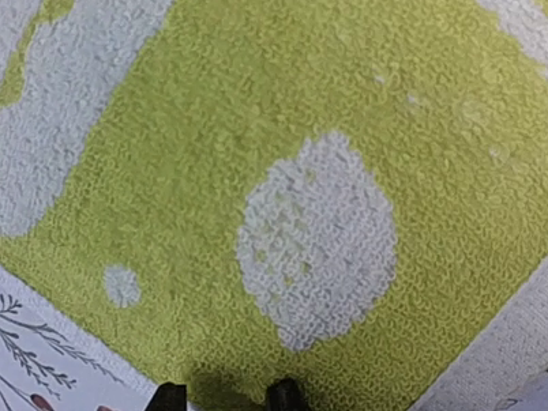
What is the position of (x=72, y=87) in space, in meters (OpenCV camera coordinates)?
(-0.041, -0.024, 0.086)

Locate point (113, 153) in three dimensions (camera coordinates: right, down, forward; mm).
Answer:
(-32, -10, 88)

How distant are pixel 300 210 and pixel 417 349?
0.037 metres

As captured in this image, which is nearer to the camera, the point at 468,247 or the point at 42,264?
the point at 468,247

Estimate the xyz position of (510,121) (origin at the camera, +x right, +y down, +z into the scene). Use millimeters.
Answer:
(41, -13, 73)

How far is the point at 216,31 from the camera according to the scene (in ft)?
0.254

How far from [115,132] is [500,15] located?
7.5 cm

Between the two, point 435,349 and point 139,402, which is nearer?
point 435,349

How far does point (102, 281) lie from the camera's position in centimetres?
9.8

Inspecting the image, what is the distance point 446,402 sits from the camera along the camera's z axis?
92 millimetres

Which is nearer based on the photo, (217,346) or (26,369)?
(217,346)

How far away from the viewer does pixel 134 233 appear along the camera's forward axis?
9.3 centimetres

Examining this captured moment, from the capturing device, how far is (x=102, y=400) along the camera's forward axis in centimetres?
11.3

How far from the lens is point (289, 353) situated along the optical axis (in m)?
0.093

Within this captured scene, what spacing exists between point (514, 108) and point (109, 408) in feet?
0.390

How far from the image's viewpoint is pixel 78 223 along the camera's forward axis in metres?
0.095

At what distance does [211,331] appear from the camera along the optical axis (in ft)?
0.313

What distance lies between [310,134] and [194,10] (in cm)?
3.0

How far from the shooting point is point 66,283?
101mm

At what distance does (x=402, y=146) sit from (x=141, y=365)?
3.00 inches

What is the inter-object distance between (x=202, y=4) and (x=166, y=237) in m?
0.046
